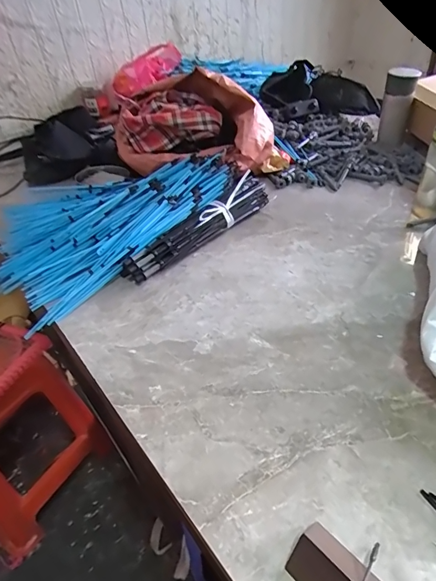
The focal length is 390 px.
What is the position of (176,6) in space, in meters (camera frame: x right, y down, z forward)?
(-0.186, -1.263, 1.756)

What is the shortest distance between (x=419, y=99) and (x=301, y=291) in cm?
74.1

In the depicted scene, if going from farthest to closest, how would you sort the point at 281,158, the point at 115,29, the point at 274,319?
the point at 115,29 > the point at 281,158 > the point at 274,319

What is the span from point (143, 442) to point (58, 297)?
1.050 feet

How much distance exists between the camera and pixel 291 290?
0.640 meters

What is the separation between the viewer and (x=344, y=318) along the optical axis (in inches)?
22.87

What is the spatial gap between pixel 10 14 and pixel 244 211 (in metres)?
1.289

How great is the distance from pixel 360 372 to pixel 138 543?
0.946m

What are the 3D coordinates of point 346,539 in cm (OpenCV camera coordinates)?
(11.7, 22.7, 35.9)

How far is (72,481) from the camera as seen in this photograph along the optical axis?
125.3 centimetres

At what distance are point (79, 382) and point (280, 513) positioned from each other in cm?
126.5

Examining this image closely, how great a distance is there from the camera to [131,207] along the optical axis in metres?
0.774

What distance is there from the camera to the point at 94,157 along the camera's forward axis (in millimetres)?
1143

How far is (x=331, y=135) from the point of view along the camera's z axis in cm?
115.2

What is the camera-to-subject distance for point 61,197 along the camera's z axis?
921 mm

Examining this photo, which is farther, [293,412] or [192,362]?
[192,362]

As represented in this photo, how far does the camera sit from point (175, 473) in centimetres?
41.7

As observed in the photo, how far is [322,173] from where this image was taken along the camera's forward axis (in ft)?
3.212

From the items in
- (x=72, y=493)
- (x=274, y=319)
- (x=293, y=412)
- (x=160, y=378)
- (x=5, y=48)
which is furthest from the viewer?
(x=5, y=48)

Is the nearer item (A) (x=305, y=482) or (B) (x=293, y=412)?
(A) (x=305, y=482)

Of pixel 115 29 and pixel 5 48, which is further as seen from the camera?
pixel 115 29

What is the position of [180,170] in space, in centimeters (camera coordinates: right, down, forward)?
(-7.8, -24.8, 81.9)

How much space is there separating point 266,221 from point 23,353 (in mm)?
676
